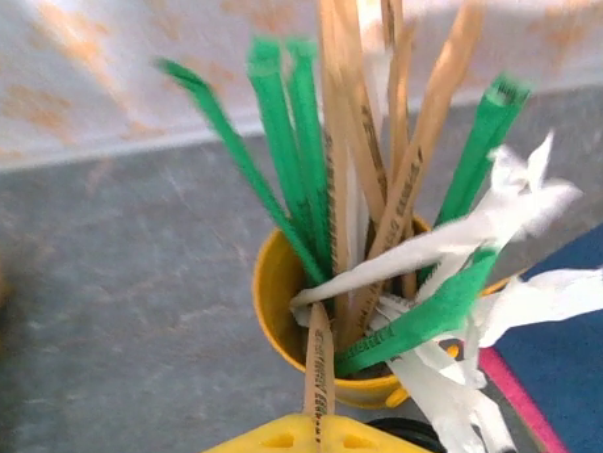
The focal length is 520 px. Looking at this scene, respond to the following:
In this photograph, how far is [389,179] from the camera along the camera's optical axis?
0.225m

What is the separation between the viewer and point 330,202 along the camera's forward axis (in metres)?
0.248

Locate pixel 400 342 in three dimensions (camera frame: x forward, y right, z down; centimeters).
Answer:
(19.0, 3.7, 4.3)

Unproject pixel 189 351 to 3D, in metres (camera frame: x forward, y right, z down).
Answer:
(0.362, -0.079, 0.088)

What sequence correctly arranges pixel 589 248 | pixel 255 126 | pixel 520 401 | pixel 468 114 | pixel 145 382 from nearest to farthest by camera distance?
pixel 520 401, pixel 589 248, pixel 145 382, pixel 468 114, pixel 255 126

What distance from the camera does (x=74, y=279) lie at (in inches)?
15.94

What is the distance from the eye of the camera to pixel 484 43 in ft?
1.287

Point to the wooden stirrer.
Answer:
(317, 359)

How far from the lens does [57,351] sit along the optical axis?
38.1 centimetres

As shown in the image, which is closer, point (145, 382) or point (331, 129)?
point (331, 129)

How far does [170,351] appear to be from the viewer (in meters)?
0.365

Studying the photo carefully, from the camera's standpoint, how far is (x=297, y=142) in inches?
8.62

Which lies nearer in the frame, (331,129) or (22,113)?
(331,129)

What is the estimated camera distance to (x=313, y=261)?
257mm

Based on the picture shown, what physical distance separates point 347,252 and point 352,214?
2.3 centimetres

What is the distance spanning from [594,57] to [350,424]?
1.419 ft

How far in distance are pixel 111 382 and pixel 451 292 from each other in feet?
0.943

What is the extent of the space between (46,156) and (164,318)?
0.206 meters
